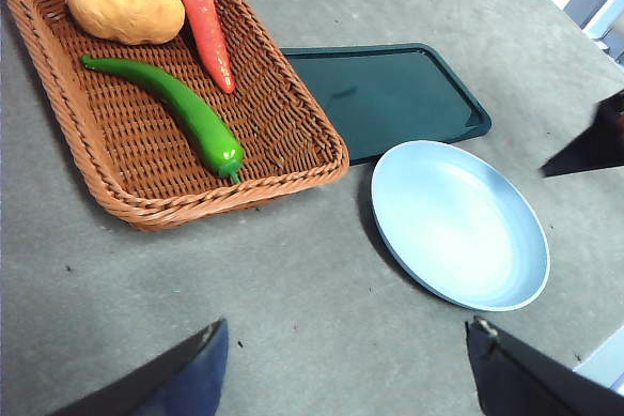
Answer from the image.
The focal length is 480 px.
Would the gripper still be short of the blue plate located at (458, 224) after advancing 60 cm in the direction it points? Yes or no?
=> no
how should u move the fingers to reach the yellow-orange fruit (side, height, depth)
=> 18.3 cm to the left, then 10.6 cm up, then 32.4 cm forward
Is the pepper inside 20 cm of the manipulator's finger tips? Yes or no?
=> no
Estimate how far the blue plate sits to the left or right of the gripper tips.
=> 11.2 cm to the right
